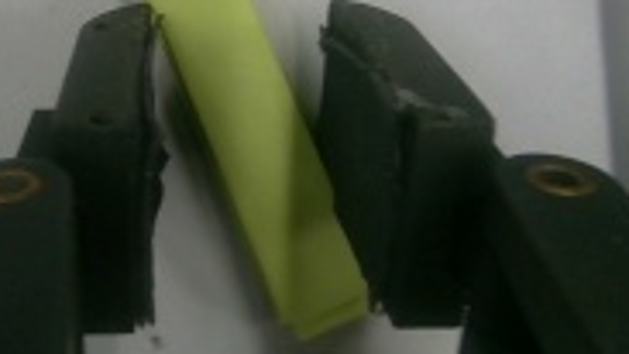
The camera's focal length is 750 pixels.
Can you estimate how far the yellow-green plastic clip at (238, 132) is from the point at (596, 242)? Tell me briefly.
About 5cm apart.
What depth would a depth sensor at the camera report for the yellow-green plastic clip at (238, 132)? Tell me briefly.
Somewhere near 10cm.
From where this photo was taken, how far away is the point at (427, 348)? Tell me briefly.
It's 11cm away.
